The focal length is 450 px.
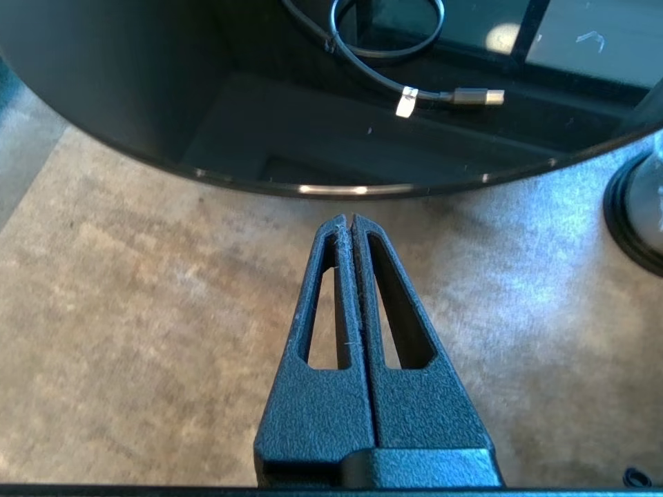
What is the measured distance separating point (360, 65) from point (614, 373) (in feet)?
1.923

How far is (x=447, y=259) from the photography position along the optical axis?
734 mm

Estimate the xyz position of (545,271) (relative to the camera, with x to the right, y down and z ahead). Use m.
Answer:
(0.333, 0.036, 0.714)

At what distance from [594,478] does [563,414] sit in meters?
0.088

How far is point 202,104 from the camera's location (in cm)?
36.6

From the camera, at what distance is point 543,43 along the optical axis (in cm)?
35.4

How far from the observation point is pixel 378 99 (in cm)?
35.2

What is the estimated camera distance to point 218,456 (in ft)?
2.193

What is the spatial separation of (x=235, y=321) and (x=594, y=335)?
55.1 cm

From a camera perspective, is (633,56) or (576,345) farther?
(576,345)

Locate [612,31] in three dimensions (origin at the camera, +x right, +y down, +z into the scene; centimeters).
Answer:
(21.4, -16.5, 35.0)

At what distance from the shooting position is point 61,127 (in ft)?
3.009

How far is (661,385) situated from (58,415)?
92.2cm

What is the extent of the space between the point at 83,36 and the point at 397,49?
28.9 centimetres

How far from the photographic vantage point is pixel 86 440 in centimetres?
68.8

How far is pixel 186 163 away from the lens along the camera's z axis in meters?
0.347

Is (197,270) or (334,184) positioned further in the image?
(197,270)

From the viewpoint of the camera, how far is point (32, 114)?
0.935 meters

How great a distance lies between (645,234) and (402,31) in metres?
0.519

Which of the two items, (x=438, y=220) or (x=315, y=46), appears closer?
(x=315, y=46)

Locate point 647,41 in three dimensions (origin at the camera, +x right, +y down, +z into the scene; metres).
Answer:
(0.235, -0.155, 0.343)

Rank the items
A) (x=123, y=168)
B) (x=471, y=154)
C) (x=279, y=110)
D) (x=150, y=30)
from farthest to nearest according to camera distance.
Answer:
(x=123, y=168)
(x=150, y=30)
(x=279, y=110)
(x=471, y=154)

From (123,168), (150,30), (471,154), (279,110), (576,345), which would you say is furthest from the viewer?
(123,168)
